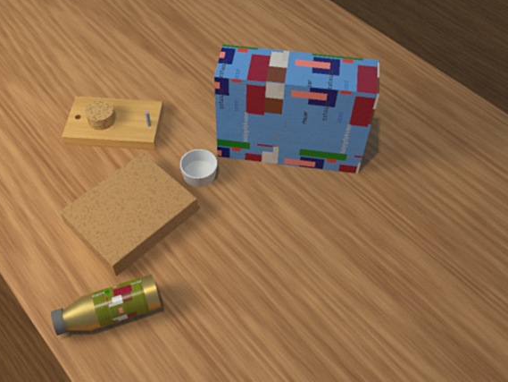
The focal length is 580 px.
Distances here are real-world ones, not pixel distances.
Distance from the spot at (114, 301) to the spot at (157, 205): 15.3 cm
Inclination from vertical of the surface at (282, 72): 90 degrees
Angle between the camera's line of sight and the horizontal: 54 degrees
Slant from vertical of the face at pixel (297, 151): 0 degrees
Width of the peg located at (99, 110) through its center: 4.3 cm
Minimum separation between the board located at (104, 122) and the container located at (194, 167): 5.8 cm
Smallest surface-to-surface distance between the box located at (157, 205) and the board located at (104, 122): 2.9 cm
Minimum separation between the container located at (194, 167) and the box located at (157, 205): 1.8 cm
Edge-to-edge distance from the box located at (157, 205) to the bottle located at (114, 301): 2.6 cm
